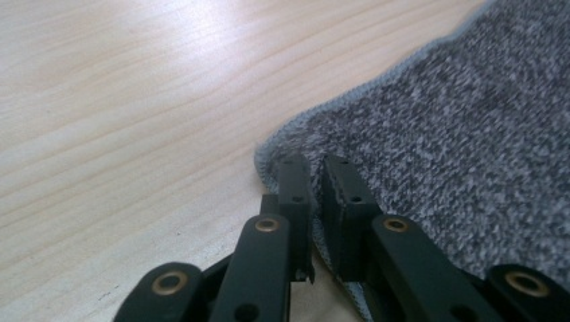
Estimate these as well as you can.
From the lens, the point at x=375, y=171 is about 114 millimetres away.
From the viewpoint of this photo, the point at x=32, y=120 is 130 millimetres away.
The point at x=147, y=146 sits 128 millimetres from the camera.
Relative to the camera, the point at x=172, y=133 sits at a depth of 133 millimetres.
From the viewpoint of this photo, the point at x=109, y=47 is 155 millimetres away.
